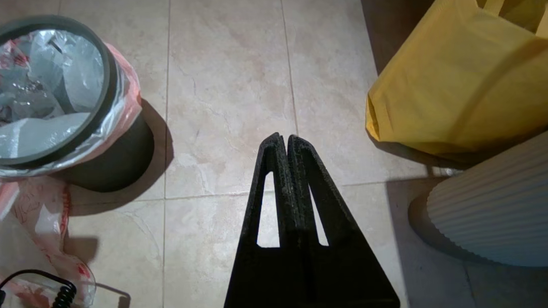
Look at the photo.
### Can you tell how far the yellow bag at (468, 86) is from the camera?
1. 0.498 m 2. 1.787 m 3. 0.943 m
1. 0.498 m

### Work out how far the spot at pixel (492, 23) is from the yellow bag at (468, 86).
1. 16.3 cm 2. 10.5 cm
2. 10.5 cm

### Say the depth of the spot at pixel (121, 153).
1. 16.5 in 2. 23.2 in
2. 23.2 in

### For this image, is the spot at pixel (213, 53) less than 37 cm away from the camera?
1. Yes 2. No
2. No

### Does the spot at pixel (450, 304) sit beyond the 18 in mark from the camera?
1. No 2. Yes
2. Yes

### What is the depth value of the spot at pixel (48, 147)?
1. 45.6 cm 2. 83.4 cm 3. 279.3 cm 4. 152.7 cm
1. 45.6 cm

